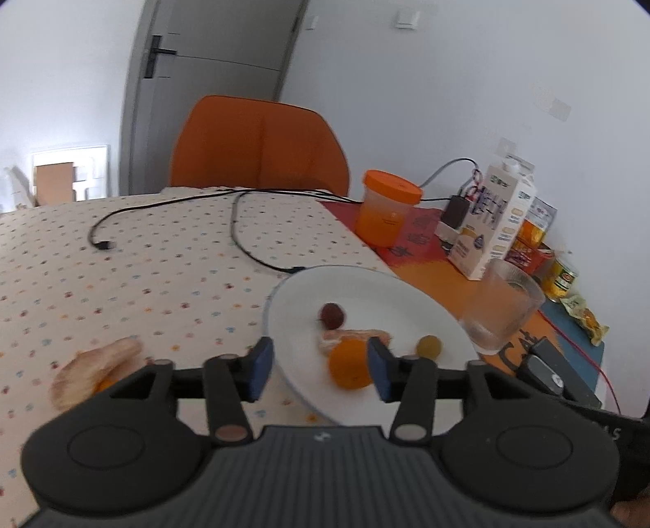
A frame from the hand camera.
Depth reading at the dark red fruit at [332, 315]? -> 28.0 cm
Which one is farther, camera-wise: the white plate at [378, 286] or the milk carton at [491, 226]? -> the milk carton
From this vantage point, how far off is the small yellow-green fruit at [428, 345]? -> 27.7 cm
